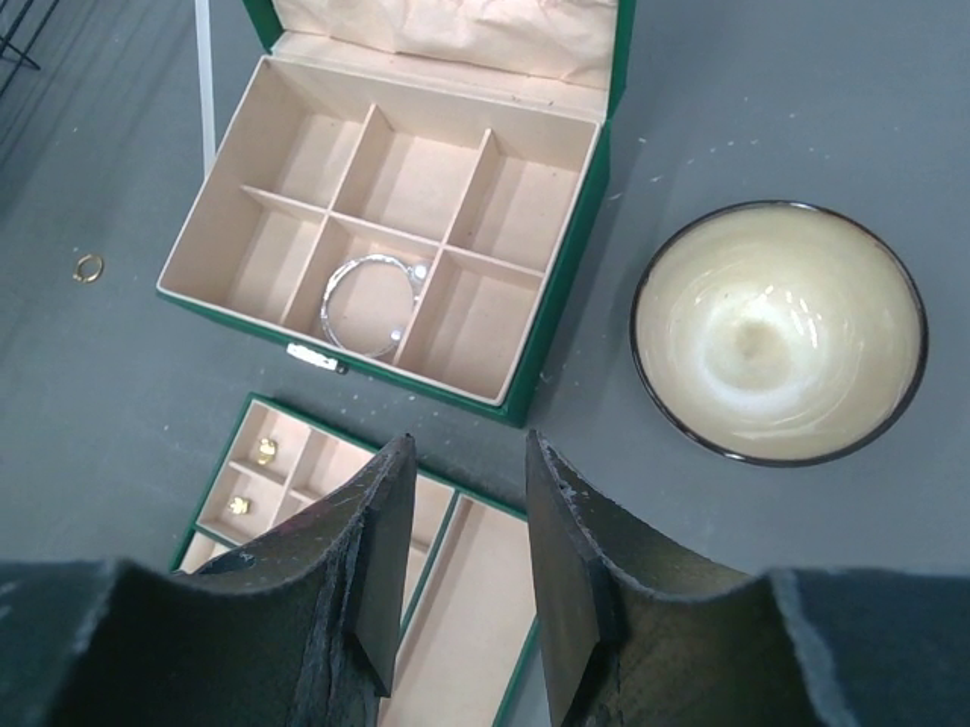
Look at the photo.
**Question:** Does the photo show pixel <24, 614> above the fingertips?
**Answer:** No

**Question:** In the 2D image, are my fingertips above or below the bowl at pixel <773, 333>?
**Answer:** Below

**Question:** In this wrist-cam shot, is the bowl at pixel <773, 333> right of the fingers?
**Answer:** Yes

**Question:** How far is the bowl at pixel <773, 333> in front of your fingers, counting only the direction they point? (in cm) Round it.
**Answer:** About 14 centimeters

